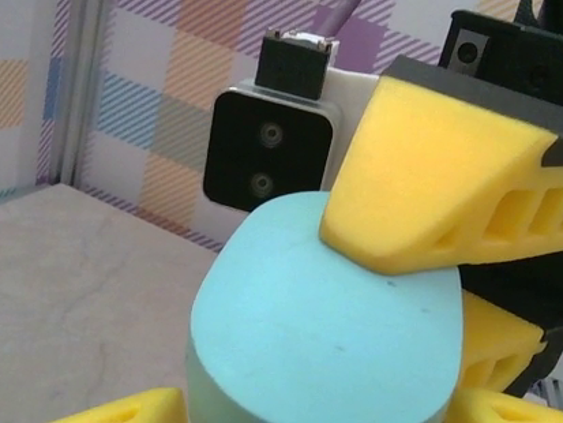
Question: How much distance separates the camera from the surface at x=285, y=356 (meters)?
Answer: 0.069

Question: Estimate the true distance between the surface at x=183, y=356 and the surface at x=285, y=356. In meters, please.
Answer: 0.480

Question: Depth comparison between the surface at x=85, y=12 and the surface at x=183, y=356: which is farther?
Answer: surface at x=85, y=12

Question: Estimate how far from the lens the surface at x=122, y=273 is. In meters, please.
Answer: 0.620

Question: How much distance separates the camera from the surface at x=142, y=311 (meters)?
Answer: 0.568

Question: Calculate the distance from the surface at x=85, y=12 to the surface at x=78, y=356. In meters, please.
Answer: 0.462

